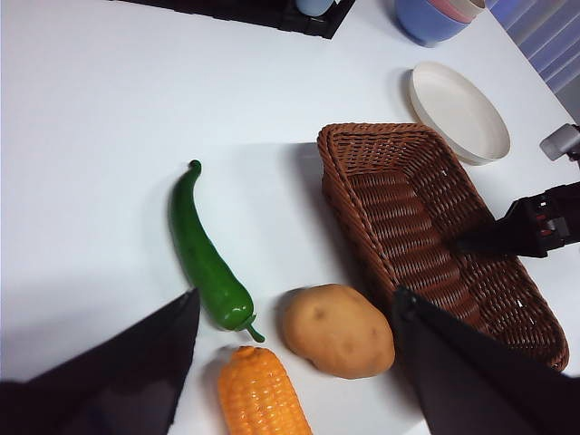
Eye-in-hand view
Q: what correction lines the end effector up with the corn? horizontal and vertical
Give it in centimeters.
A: 2.1cm left, then 12.9cm down
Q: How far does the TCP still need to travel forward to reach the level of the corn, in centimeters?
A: 9.2cm
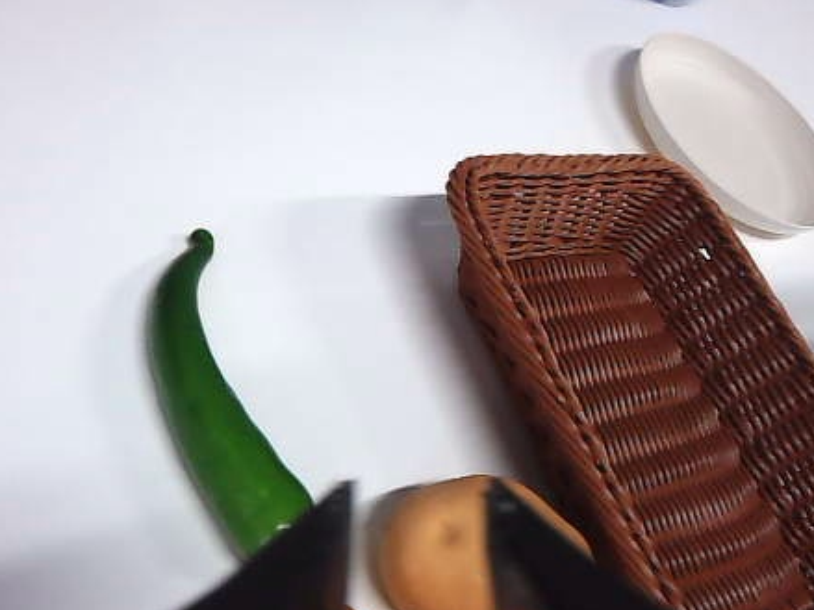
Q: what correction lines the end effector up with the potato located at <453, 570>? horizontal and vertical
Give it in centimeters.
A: 1.2cm right, then 11.5cm down
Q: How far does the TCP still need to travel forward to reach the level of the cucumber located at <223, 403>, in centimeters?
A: 17.9cm
